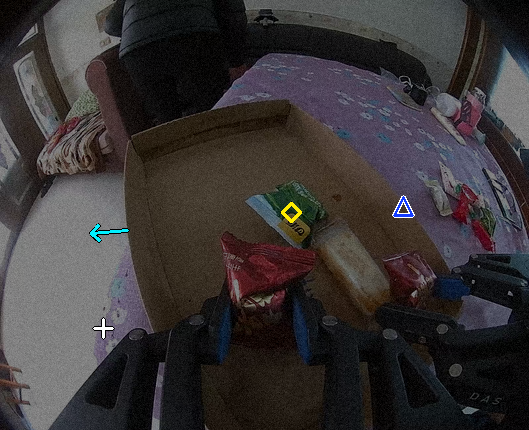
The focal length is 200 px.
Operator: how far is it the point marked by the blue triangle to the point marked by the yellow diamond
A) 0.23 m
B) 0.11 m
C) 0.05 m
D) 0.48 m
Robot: B
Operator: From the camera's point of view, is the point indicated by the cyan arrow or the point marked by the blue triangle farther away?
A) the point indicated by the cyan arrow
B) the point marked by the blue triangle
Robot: A
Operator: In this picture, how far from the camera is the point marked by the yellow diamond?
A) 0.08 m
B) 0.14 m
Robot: B
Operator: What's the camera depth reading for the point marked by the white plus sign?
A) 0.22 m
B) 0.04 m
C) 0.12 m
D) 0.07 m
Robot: C
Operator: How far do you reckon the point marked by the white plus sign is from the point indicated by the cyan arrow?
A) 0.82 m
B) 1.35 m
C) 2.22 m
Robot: B
